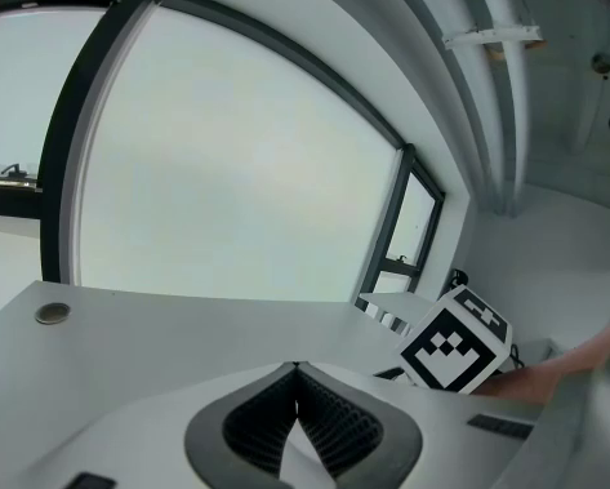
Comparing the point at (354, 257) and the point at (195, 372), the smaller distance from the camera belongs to the point at (195, 372).
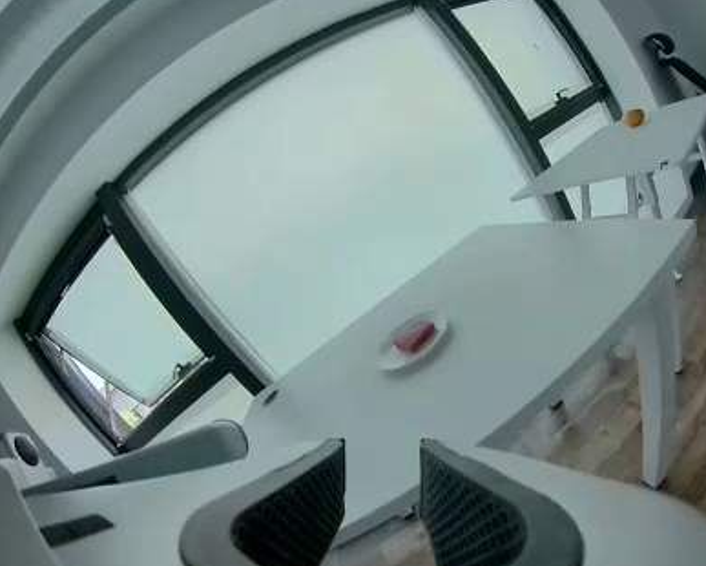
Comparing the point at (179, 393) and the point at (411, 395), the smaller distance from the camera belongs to the point at (411, 395).
